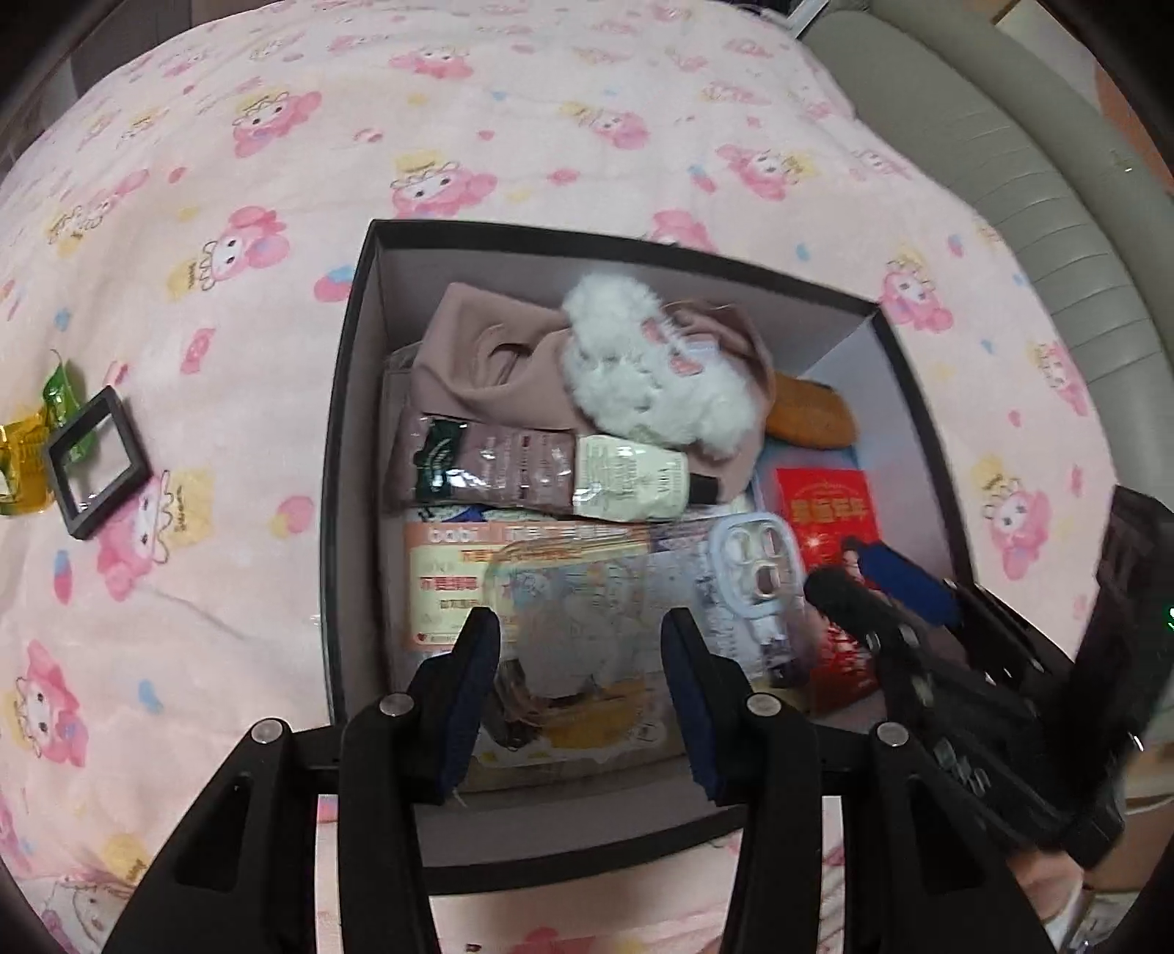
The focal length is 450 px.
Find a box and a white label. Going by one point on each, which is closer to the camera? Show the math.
Box: pixel (637, 813), depth ≈ 13.7 cm
White label: pixel (625, 481), depth ≈ 19.0 cm
Depths: 13.7 < 19.0
Answer: box
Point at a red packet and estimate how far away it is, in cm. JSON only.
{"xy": [825, 505], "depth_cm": 24.2}
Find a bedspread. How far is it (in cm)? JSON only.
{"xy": [221, 323], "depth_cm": 19.8}
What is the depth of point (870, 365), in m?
0.248
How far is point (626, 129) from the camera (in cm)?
33.3
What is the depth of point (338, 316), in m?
0.226
